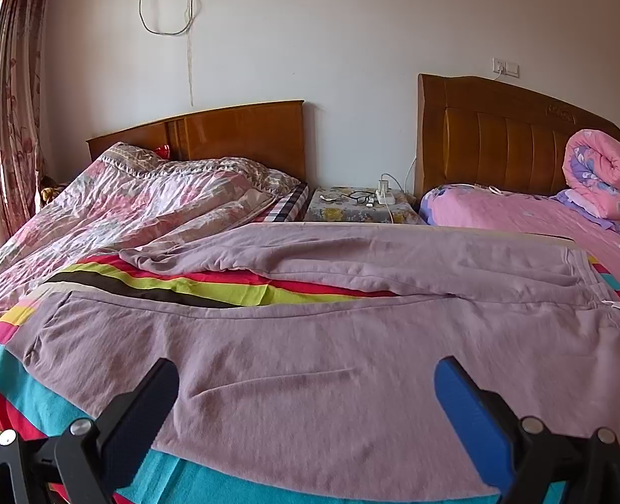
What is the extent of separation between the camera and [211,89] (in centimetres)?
155.2

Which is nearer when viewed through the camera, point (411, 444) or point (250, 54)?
point (411, 444)

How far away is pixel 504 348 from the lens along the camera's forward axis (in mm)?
284

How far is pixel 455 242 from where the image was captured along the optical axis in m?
0.52

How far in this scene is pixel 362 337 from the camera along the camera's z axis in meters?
0.33

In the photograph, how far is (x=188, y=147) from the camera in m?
1.67

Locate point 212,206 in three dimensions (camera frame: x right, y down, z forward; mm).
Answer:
(-395, -187, 1209)

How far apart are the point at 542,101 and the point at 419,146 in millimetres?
848

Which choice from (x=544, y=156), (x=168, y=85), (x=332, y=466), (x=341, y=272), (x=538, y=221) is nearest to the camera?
(x=332, y=466)

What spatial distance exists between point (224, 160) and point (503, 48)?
171.7 cm

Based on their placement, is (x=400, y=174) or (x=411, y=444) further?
(x=400, y=174)

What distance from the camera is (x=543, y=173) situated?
1323 millimetres

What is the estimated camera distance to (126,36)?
1384 mm

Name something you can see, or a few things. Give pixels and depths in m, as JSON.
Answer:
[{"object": "striped blanket", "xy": [229, 502], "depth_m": 0.174}]

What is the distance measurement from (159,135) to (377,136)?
1277 millimetres

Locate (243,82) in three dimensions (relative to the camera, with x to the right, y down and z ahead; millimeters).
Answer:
(-364, -950, 1523)

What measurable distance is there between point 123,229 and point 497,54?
2.09 metres

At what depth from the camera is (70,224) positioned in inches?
46.47
